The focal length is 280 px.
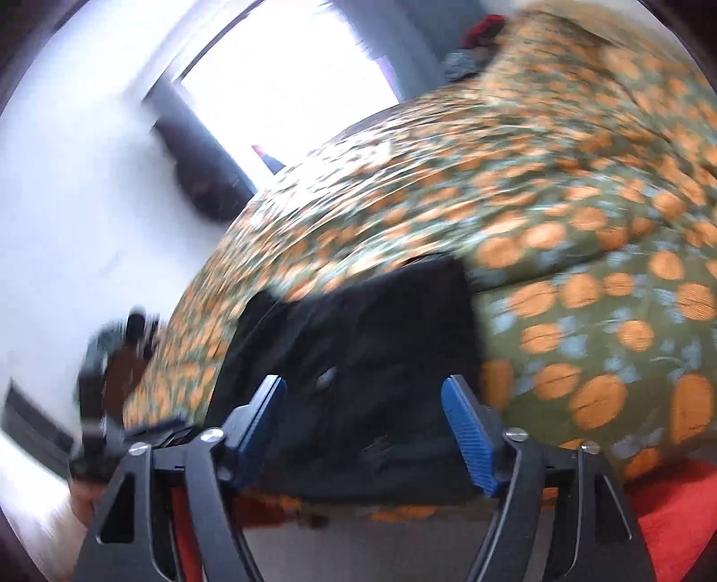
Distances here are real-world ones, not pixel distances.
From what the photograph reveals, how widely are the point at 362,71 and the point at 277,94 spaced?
95.5 cm

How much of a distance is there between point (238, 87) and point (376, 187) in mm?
2825

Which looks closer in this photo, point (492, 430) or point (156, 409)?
point (492, 430)

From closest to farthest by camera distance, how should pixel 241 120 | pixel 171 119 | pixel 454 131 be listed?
pixel 454 131 → pixel 171 119 → pixel 241 120

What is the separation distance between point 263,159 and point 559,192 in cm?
336.1

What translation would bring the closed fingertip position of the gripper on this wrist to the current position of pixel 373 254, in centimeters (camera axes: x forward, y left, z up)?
(25.7, -1.3, 11.0)

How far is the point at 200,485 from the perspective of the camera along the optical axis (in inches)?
2.00

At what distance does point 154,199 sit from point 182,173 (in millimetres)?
366

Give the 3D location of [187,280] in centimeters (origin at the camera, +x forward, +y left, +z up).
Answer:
(205.8, 153.1, 23.9)

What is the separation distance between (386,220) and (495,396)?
34.9 cm

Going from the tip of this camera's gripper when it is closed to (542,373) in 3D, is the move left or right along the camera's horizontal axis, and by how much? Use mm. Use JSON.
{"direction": "right", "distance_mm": 117}

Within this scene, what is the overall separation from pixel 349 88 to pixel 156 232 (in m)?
2.106

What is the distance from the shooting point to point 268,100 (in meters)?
2.178

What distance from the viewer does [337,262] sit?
17.59 inches

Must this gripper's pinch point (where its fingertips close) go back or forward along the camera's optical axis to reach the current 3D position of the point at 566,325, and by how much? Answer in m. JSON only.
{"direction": "forward", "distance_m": 0.032}

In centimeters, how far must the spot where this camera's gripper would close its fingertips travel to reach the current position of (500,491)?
8.2

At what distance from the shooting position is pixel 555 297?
184 mm

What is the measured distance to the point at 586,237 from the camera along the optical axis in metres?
0.188

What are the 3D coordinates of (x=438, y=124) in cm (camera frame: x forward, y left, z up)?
(70.1, -23.3, 56.8)

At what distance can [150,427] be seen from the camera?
0.822 ft

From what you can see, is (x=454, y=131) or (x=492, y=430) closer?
(x=492, y=430)

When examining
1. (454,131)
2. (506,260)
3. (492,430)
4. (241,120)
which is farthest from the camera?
(241,120)

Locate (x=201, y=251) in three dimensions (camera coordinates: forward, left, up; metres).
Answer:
(2.258, 1.515, 0.524)

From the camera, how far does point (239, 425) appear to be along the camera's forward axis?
0.080 metres

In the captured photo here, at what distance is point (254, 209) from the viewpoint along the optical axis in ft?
3.986

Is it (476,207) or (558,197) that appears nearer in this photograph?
(558,197)

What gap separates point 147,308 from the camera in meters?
1.662
